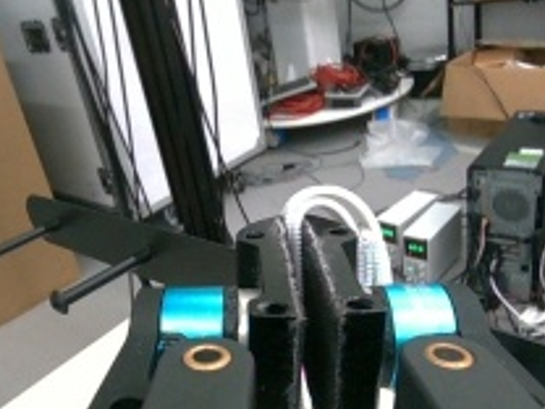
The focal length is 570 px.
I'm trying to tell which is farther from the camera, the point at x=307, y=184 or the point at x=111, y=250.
The point at x=307, y=184.
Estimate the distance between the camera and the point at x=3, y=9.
1.97 metres.
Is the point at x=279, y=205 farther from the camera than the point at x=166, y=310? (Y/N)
Y.
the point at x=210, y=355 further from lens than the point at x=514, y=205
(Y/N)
N.
